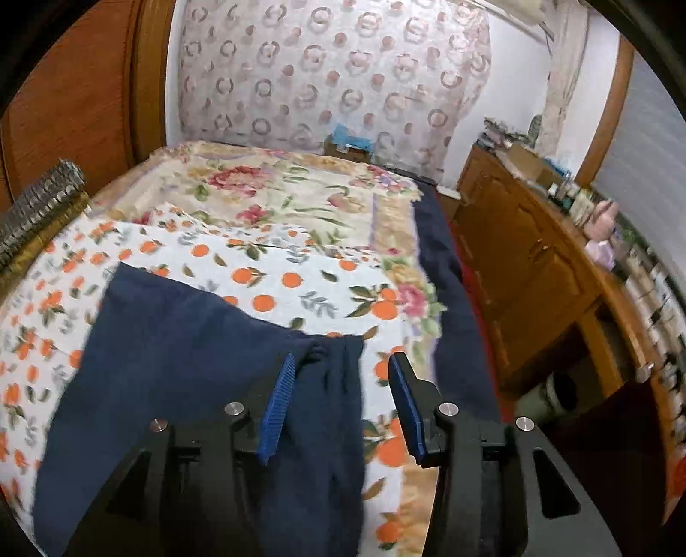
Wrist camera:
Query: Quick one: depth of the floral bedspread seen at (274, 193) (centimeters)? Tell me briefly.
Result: Looks like 85.7 cm.
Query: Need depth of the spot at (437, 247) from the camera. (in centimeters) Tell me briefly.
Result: Close to 80.6 cm.
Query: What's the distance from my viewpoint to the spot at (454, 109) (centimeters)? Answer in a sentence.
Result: That's 136.9 cm.
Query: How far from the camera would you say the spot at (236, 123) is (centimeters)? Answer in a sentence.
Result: The depth is 157.3 cm.
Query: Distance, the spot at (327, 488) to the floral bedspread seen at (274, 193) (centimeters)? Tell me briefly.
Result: Around 90.0 cm, point to point.
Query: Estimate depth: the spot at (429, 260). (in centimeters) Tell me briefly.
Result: Estimated at 74.9 cm.
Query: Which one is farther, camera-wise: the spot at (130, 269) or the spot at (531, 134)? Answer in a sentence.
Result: The spot at (531, 134) is more distant.
